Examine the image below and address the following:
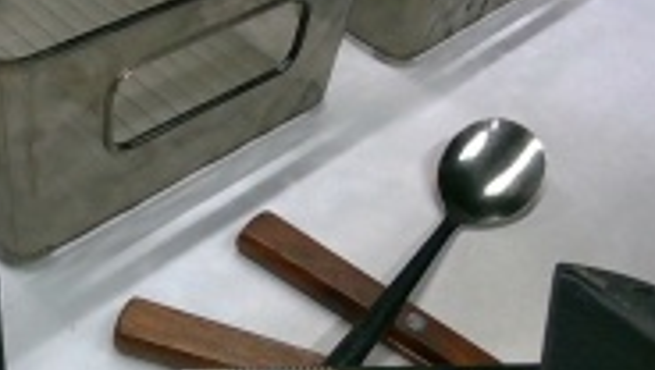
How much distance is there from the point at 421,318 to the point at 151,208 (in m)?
0.096

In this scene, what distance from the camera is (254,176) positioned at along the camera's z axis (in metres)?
0.279

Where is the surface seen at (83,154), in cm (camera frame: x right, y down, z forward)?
(-7.0, -0.9, 21.5)

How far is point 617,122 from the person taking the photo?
1.162 feet

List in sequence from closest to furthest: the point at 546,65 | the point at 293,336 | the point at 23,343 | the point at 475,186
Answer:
the point at 23,343, the point at 293,336, the point at 475,186, the point at 546,65

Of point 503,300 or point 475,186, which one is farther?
point 475,186

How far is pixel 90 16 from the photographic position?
32.5cm

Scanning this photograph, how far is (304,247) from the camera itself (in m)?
0.246

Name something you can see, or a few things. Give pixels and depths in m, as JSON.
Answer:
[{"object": "dark-handled steel spoon", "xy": [489, 172], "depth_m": 0.289}, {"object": "wooden handles", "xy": [243, 350], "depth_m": 0.213}]

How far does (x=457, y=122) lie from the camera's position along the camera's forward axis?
1.080 ft

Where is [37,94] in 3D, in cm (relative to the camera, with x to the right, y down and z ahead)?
(-7.2, -2.3, 18.6)

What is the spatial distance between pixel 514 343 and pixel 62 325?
14.0 cm

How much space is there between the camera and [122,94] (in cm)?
28.8

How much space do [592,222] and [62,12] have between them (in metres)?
0.227

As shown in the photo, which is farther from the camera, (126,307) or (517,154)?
(517,154)

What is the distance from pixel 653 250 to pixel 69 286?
208 millimetres

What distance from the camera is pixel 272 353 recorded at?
0.215 m

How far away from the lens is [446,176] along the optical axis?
290mm
